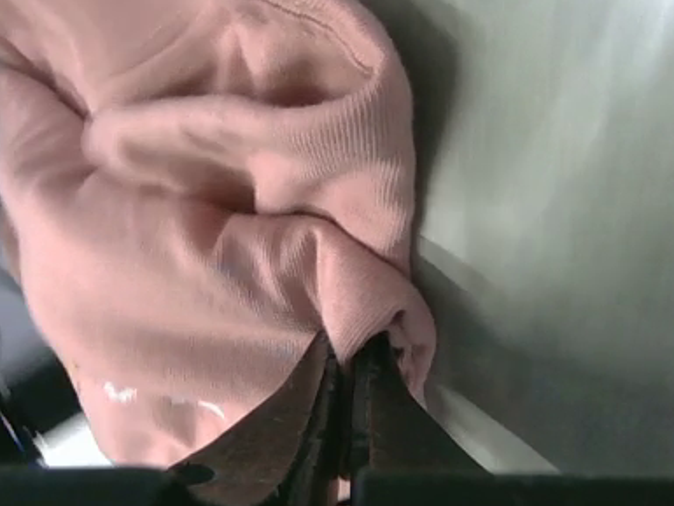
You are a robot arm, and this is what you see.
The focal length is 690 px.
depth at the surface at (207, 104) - 5 inches
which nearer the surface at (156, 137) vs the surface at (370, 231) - the surface at (370, 231)
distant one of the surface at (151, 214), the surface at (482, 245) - the surface at (151, 214)
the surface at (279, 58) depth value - 5 inches
